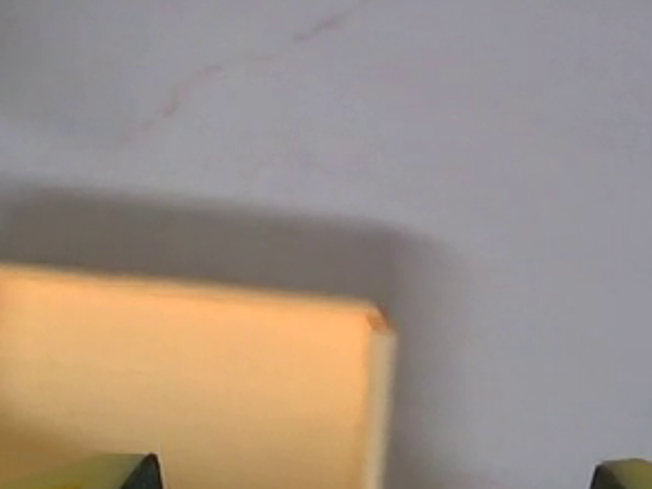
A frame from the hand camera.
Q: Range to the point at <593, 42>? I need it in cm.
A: 29.7 cm.
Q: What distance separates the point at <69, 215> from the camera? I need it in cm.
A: 30.8 cm.
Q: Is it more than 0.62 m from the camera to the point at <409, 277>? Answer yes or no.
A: No.
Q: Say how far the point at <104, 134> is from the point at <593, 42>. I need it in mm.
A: 177 mm.
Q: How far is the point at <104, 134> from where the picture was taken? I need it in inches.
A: 12.1 in.
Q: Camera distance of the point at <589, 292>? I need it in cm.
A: 29.7 cm.
